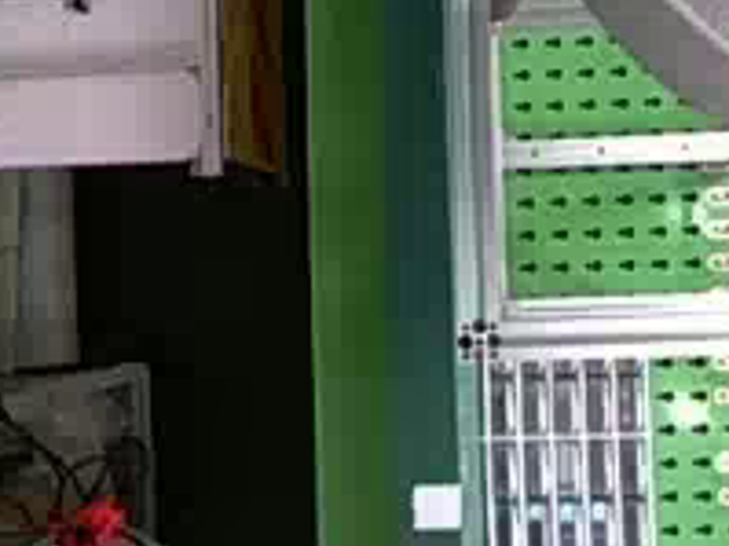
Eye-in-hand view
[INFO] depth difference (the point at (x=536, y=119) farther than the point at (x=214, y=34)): 11.8 in
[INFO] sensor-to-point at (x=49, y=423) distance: 37.7 in
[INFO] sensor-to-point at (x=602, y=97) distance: 46.6 in
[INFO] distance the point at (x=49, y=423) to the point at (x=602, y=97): 34.7 in
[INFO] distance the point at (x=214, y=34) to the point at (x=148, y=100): 4.2 in
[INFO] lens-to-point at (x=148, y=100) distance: 36.3 in
